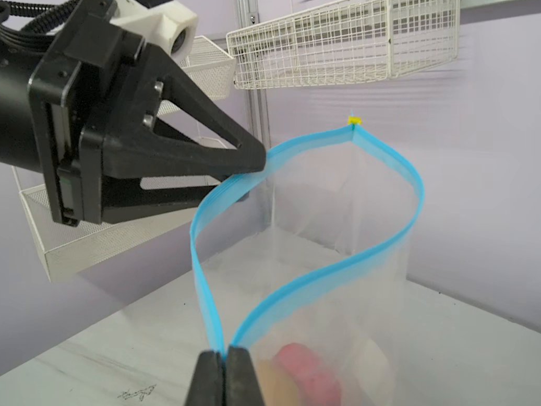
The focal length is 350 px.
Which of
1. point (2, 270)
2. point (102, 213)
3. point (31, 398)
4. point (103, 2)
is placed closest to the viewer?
point (103, 2)

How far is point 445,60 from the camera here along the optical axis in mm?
441

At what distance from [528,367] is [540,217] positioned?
162 mm

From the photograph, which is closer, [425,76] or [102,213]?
[102,213]

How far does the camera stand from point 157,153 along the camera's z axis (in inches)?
5.65

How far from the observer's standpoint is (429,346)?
489mm

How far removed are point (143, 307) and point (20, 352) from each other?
20.3 cm

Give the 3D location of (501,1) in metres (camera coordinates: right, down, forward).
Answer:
(0.248, -0.208, 0.404)

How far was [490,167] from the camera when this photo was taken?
50.0 cm

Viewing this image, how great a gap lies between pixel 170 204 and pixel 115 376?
1.323ft

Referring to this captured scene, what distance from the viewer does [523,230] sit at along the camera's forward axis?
50.1cm

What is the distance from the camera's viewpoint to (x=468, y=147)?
0.51 meters

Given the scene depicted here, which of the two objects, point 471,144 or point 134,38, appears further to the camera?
point 471,144

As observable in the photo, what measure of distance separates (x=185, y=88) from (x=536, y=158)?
0.46 metres

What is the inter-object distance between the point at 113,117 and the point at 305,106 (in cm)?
58.5

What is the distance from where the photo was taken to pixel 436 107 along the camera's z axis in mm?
520

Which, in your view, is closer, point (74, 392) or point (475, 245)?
point (74, 392)

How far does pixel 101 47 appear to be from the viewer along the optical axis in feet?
0.42

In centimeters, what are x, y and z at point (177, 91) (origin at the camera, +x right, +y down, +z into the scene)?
(-4.8, -5.3, 16.9)

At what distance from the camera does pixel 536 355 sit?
47.1cm

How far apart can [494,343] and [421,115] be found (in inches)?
11.32

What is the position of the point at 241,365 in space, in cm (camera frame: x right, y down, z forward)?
(-0.8, 3.6, 8.8)

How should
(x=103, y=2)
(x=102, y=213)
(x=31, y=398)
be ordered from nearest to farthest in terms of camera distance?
(x=103, y=2), (x=102, y=213), (x=31, y=398)
